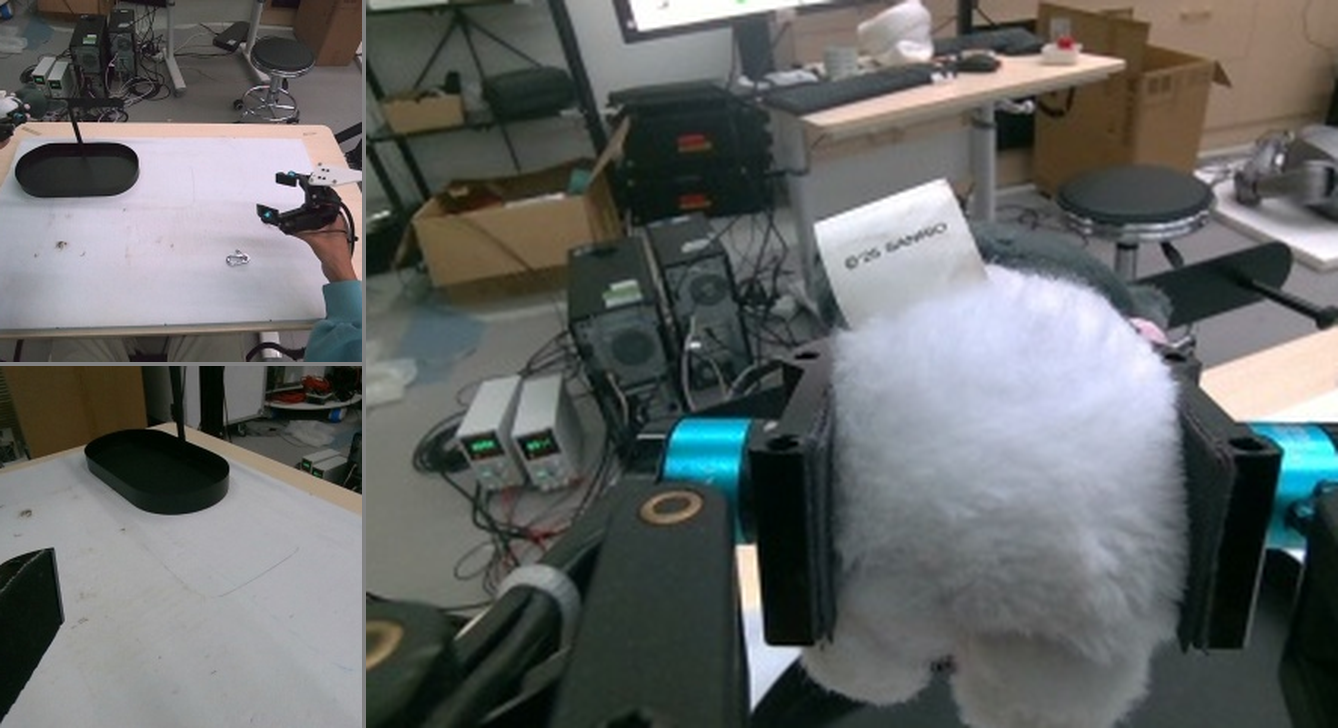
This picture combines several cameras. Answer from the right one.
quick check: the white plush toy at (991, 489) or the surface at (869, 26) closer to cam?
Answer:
Closer: the white plush toy at (991, 489)
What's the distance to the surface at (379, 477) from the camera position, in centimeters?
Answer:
About 162.8 cm from the camera.
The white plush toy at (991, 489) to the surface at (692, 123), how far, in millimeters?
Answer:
Around 2674 mm, point to point.
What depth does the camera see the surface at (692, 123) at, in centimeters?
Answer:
Maybe 253.1 cm.
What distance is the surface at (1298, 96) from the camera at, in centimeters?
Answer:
Roughly 284.4 cm.
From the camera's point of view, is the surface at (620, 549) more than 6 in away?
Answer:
No.
